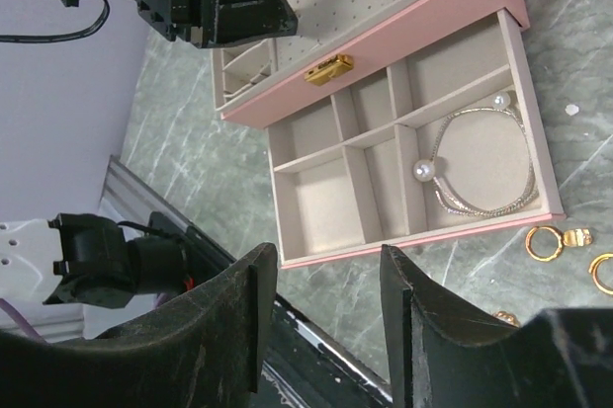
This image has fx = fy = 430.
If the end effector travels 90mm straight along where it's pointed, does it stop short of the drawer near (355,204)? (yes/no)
yes
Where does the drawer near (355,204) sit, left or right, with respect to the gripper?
right
